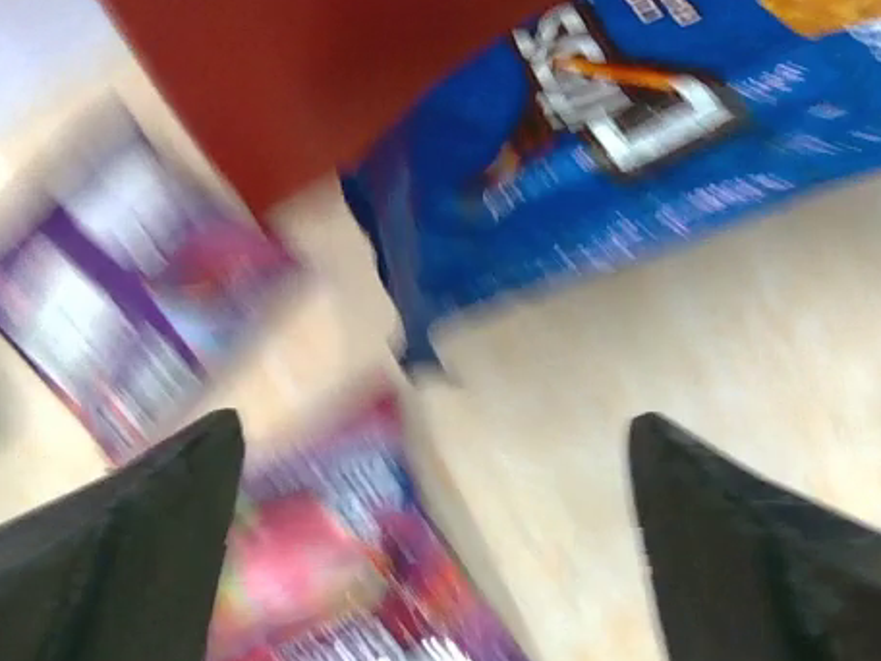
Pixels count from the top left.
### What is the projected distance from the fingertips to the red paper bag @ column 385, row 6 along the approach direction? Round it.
8 inches

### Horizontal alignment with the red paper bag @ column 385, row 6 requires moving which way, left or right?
left

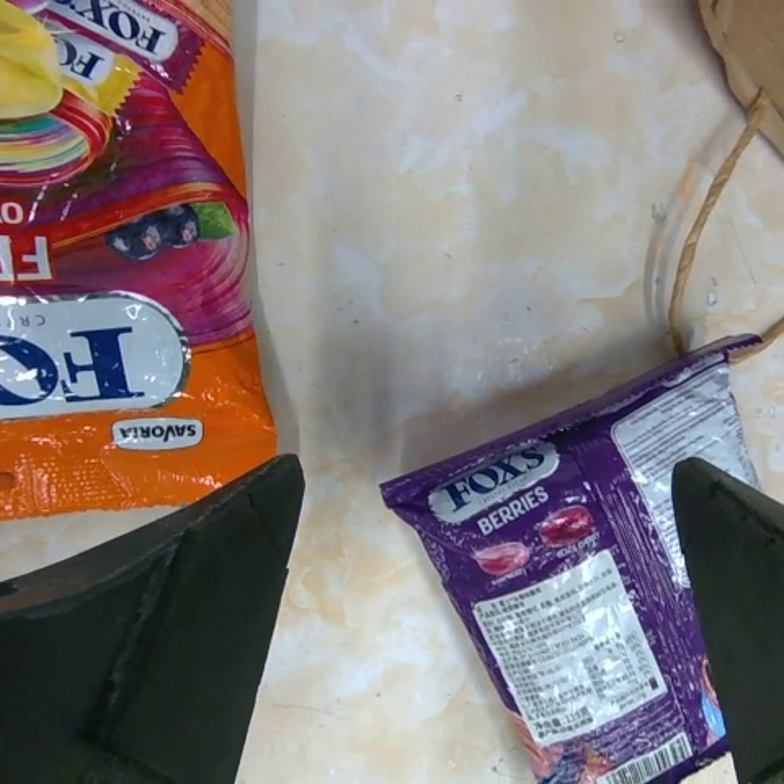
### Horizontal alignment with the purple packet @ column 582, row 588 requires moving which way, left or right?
right

